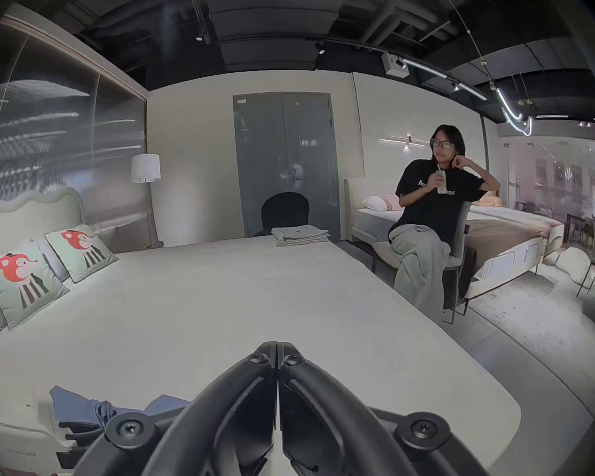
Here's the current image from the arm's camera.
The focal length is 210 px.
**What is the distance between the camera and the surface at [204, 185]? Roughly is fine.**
Estimated at 2.7 metres.

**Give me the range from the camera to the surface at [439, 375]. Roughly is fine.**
It's 0.3 metres away.

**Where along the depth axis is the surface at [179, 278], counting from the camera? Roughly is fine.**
The depth is 0.8 metres.

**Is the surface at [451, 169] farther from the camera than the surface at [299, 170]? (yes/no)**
no

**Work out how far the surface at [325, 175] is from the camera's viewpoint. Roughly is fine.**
Around 3.0 metres.

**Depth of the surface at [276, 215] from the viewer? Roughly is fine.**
Its depth is about 2.1 metres.

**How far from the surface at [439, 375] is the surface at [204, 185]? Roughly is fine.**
3.0 metres or so.

